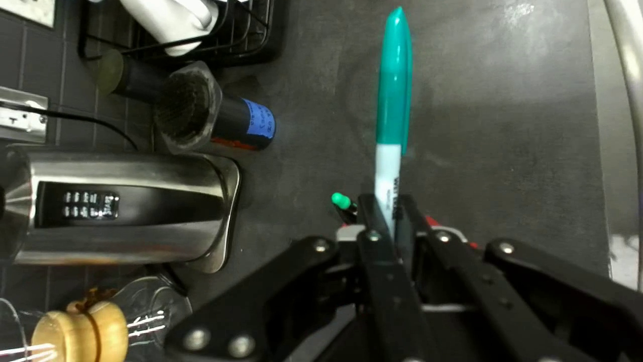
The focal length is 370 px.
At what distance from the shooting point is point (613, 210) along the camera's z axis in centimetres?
29.8

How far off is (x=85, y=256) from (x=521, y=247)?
16.51 inches

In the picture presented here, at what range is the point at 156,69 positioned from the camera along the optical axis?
1.669 ft

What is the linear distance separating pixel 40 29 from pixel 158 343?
0.46 metres

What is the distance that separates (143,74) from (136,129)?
0.492 ft

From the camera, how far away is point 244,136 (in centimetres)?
45.0

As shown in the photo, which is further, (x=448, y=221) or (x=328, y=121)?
(x=328, y=121)

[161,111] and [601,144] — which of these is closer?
[601,144]

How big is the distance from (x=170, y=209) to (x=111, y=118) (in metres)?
0.25

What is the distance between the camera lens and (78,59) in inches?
21.17

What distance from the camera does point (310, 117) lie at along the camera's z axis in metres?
0.46

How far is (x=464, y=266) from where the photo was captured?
10.3 centimetres

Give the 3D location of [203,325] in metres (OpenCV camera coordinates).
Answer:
(-0.027, 0.033, 0.085)

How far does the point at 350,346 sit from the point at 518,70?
34.4cm

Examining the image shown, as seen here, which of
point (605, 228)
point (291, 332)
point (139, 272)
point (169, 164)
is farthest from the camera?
point (139, 272)

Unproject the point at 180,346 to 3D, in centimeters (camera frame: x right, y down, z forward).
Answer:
(-3.0, 3.5, 7.7)

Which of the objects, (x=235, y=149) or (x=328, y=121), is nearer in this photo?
(x=328, y=121)

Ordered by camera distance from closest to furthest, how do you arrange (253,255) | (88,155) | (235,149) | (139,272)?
(88,155) → (253,255) → (235,149) → (139,272)

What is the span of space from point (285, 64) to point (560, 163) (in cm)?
33.8

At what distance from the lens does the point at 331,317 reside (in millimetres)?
123

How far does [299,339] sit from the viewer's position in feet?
0.36

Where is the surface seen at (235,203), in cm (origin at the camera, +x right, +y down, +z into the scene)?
(-12.0, 3.1, 51.2)

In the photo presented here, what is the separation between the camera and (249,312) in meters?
0.09
